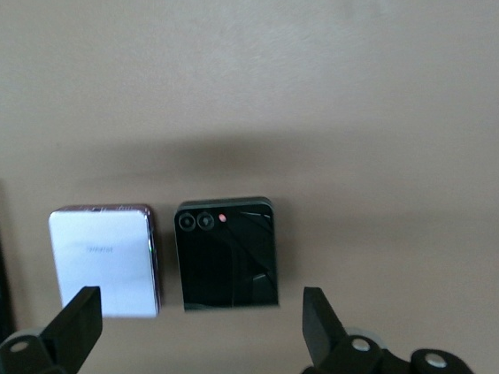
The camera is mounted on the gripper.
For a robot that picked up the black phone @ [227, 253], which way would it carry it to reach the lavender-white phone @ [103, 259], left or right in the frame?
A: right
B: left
B
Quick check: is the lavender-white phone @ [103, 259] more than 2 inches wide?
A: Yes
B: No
A
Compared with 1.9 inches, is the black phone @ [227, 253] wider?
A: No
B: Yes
B
